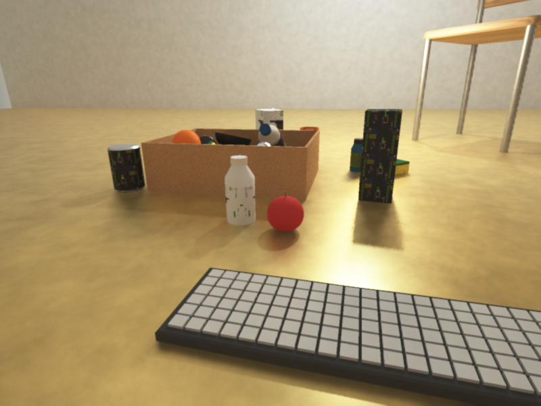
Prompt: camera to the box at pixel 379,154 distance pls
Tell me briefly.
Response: Approximately 69.9 cm.

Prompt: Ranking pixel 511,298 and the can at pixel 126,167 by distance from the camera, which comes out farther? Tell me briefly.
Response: The can at pixel 126,167 is farther.

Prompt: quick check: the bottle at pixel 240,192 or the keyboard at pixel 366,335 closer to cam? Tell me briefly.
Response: The nearer one is the keyboard.

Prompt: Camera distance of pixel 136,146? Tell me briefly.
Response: Approximately 81.4 cm.

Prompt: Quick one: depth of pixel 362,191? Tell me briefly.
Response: It's roughly 73.5 cm from the lens.

